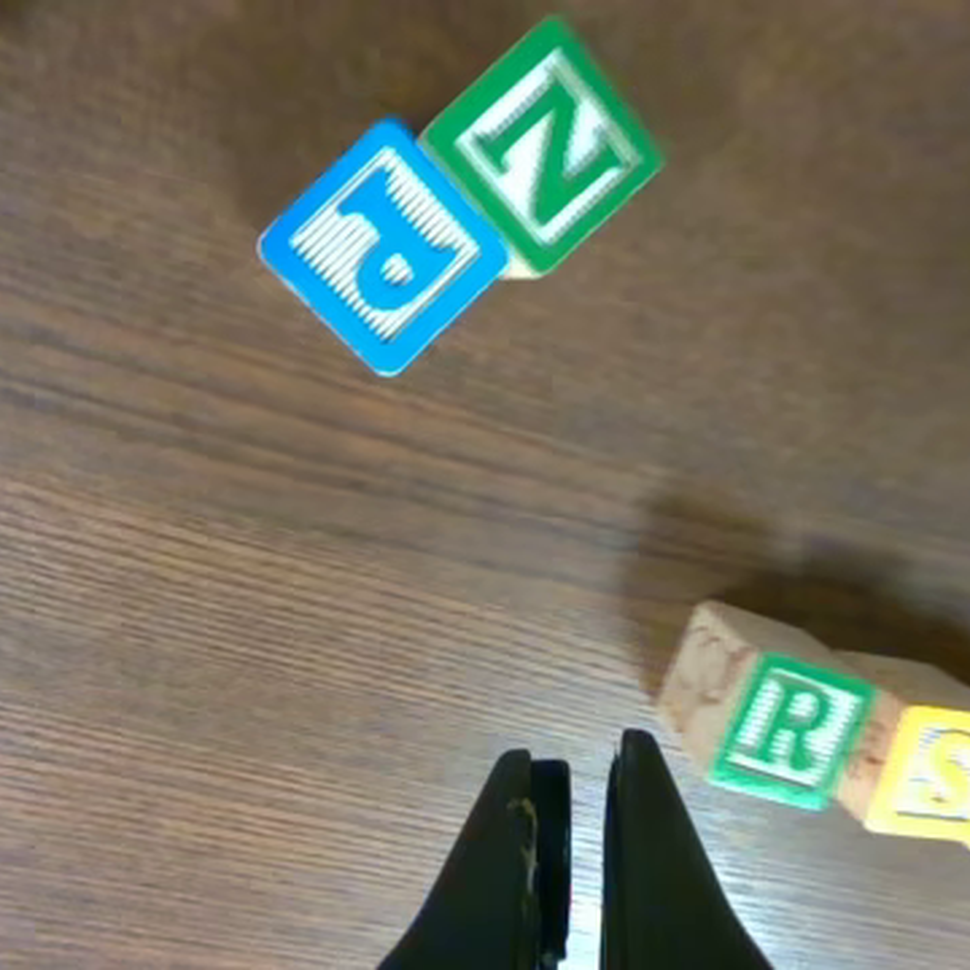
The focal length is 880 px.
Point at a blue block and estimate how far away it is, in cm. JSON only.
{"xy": [381, 246], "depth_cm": 13.9}
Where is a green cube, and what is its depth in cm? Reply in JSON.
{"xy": [542, 146], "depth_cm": 14.2}
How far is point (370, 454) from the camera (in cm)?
17.6
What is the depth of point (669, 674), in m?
0.203
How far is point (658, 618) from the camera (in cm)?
20.0
